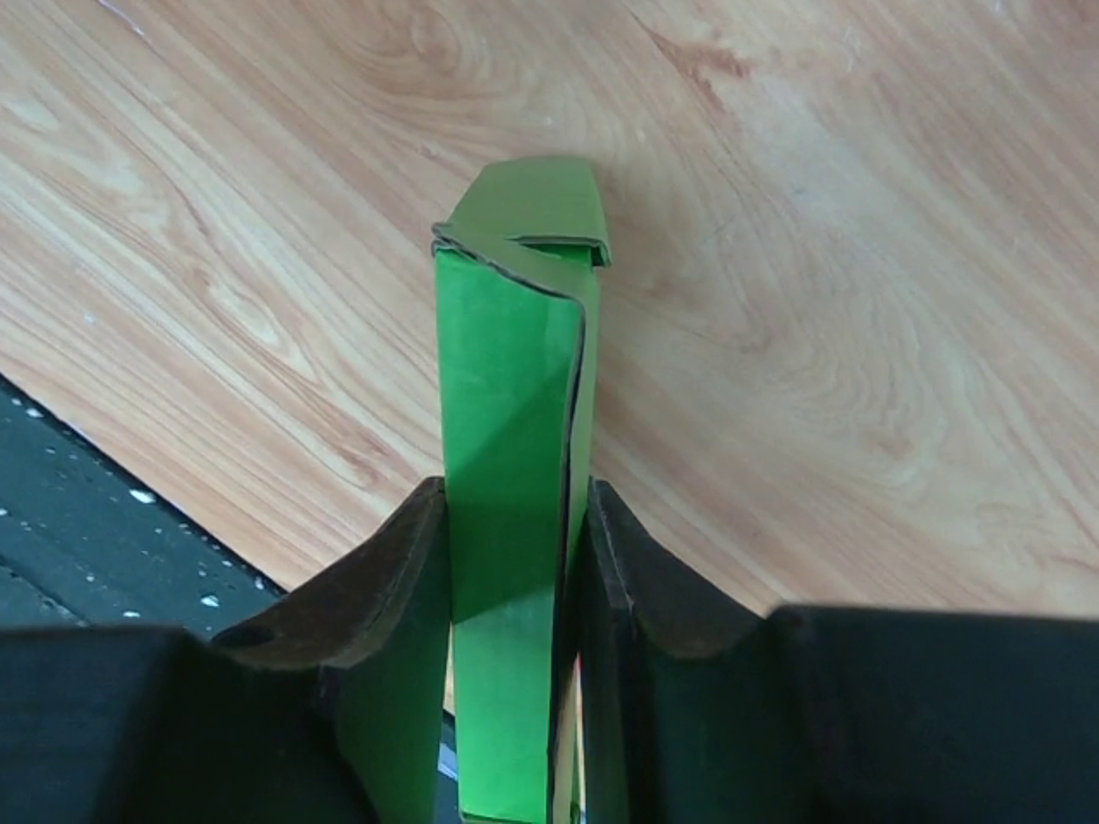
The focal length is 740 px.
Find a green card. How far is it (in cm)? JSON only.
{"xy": [521, 244], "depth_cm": 11.3}
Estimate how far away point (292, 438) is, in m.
0.225
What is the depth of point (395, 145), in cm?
18.5
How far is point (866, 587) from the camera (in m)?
0.217
